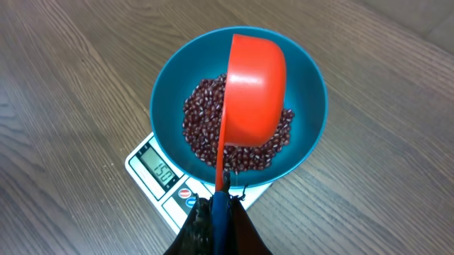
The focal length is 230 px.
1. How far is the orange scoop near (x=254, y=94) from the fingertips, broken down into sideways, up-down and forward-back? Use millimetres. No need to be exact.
right: 16 mm, up: 35 mm, forward: 51 mm
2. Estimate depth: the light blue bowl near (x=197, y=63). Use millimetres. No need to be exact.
268 mm
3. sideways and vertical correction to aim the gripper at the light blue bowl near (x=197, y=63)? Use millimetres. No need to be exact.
left: 33 mm, up: 27 mm
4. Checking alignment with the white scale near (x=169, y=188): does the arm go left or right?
left
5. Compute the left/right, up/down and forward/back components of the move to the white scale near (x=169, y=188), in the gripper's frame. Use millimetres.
left: 69 mm, down: 114 mm, forward: 152 mm
